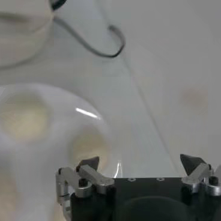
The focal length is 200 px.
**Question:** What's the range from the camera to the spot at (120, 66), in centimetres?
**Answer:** 59.1

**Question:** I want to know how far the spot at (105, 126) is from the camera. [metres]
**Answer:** 0.451

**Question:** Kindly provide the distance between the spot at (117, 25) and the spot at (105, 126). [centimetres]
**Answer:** 34.0

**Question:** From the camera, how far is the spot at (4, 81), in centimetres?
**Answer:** 39.7

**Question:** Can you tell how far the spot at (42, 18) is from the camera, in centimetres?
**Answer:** 26.1

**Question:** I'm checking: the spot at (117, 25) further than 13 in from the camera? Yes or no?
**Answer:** yes

